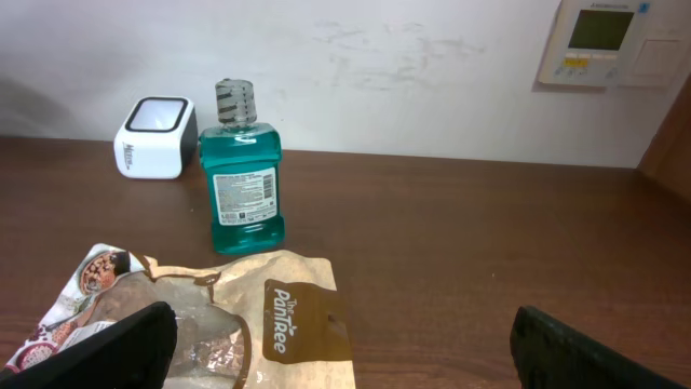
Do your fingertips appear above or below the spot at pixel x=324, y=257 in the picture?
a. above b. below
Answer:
b
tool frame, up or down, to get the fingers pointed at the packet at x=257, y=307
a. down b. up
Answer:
a
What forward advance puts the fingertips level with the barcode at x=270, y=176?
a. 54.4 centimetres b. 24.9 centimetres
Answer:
b
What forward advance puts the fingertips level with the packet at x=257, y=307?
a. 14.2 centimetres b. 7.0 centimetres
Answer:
a
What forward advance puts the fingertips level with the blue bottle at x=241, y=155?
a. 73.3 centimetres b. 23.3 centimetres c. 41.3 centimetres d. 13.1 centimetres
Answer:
b
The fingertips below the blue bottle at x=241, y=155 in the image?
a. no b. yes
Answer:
b
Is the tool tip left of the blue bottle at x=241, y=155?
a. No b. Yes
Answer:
a
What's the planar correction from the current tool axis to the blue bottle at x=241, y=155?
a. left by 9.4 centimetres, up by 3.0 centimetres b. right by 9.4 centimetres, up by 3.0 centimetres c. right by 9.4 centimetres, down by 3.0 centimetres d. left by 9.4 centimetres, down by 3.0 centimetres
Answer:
d
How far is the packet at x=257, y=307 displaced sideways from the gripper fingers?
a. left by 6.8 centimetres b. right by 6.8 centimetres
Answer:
a
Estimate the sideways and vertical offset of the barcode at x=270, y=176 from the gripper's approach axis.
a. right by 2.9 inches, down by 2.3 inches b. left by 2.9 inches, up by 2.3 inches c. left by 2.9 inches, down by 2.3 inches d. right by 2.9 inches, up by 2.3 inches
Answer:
c
